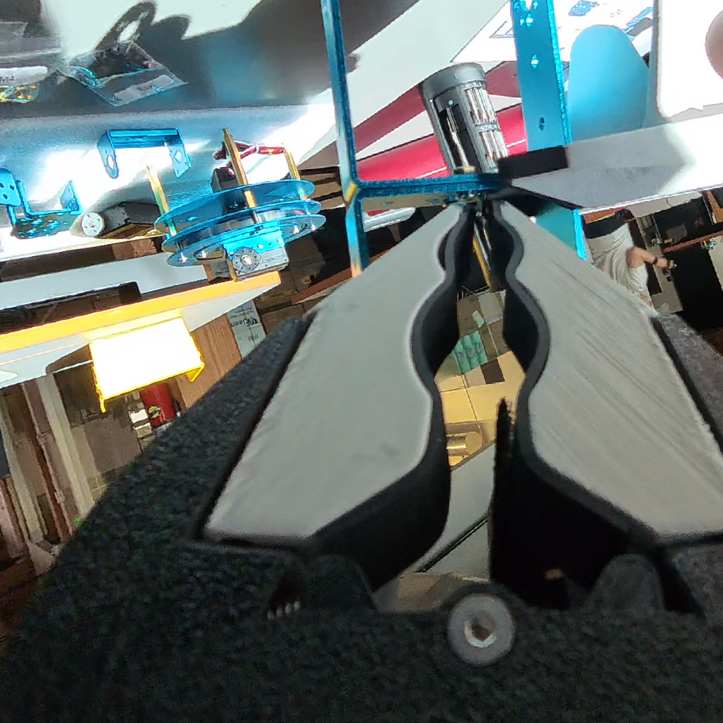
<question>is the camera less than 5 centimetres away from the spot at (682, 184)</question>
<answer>No.</answer>
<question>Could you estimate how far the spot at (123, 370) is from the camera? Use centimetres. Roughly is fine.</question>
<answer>Around 142 centimetres.</answer>
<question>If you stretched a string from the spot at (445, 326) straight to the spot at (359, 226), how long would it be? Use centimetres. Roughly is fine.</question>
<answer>Around 5 centimetres.</answer>
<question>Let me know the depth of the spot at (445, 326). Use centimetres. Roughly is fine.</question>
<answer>Around 10 centimetres.</answer>
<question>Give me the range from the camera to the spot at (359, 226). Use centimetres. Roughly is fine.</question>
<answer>Around 14 centimetres.</answer>
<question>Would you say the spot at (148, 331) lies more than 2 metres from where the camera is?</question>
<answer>No.</answer>
